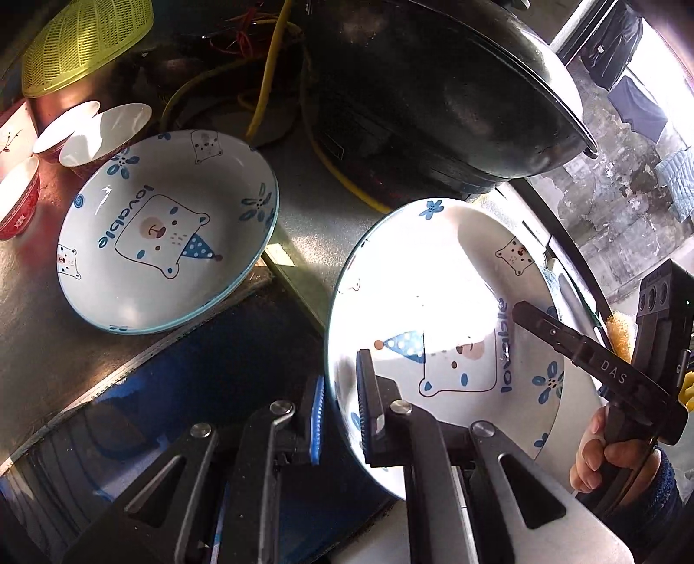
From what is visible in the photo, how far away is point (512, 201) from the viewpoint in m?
0.381

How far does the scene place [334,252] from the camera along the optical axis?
0.210m

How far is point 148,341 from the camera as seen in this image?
144 millimetres

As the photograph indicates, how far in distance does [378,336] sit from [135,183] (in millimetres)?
240

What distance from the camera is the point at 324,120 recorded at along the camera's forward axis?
22.1 cm

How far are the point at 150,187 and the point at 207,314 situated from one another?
0.430 ft

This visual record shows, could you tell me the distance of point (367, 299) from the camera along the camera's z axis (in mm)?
136

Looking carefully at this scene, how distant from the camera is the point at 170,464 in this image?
0.048 meters

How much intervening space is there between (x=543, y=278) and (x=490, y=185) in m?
0.099

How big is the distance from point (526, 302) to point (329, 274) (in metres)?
0.153

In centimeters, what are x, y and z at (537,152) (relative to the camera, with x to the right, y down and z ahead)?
(12.8, -9.2, 12.7)

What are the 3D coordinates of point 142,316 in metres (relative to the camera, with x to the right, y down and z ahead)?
(-0.133, 0.018, 0.136)

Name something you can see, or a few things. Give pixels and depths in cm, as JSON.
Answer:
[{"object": "white bear-print ceramic plate", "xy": [165, 234], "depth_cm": 16.7}]

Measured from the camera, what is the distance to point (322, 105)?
8.35 inches

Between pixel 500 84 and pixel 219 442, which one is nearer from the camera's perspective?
pixel 219 442

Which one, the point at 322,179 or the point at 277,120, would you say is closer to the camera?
the point at 322,179

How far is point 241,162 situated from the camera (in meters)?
0.192

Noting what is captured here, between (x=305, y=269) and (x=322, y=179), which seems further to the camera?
(x=322, y=179)
